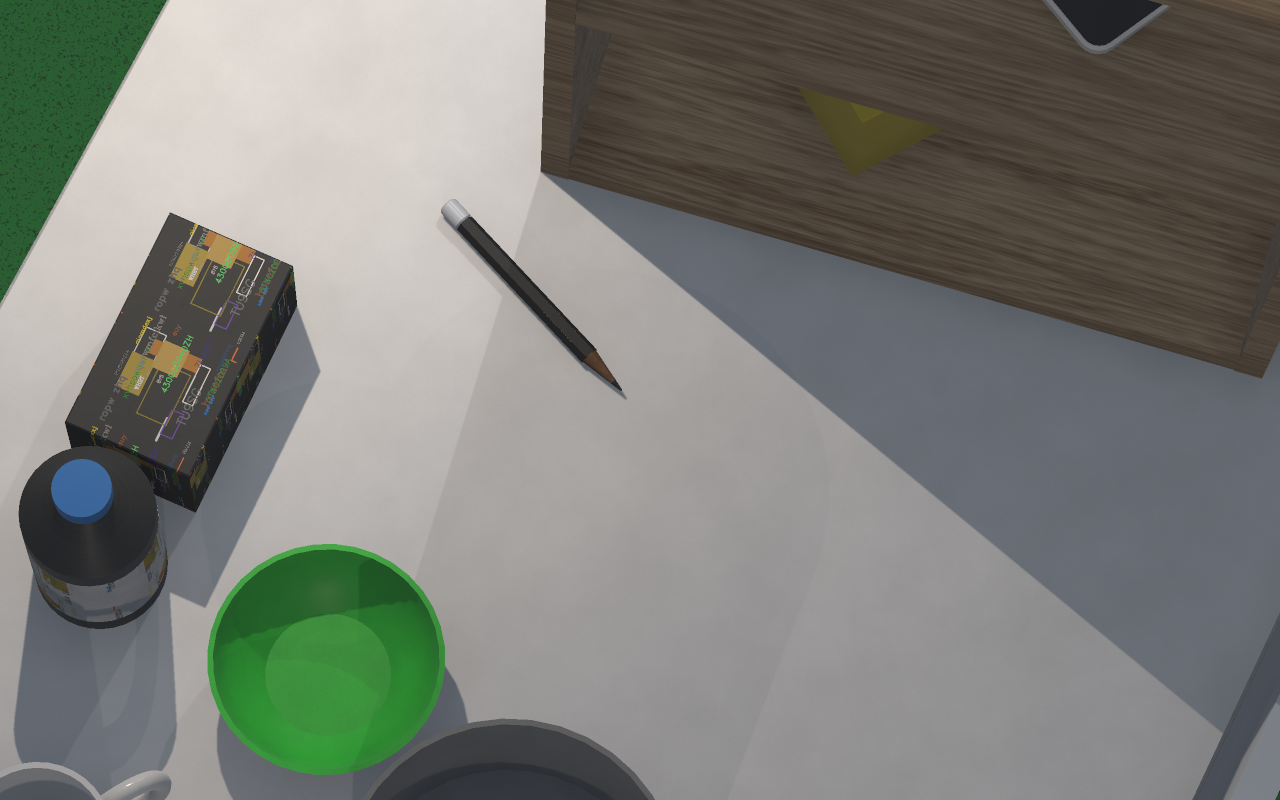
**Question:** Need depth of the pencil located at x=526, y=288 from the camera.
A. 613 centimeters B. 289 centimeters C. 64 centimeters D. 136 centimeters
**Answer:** B.

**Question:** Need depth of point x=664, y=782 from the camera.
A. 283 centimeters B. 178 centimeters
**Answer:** A.

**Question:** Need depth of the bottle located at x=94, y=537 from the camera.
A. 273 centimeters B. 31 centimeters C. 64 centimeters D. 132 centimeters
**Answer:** A.

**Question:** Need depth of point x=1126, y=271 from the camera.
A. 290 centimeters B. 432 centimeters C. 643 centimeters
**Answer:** A.

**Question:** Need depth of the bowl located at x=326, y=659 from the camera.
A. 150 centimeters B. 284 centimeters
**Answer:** B.

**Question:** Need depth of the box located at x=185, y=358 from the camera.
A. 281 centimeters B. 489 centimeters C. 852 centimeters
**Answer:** A.

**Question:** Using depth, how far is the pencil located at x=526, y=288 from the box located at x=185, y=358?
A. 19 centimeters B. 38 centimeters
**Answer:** A.

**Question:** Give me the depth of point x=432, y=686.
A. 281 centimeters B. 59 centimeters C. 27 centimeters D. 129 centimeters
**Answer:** A.

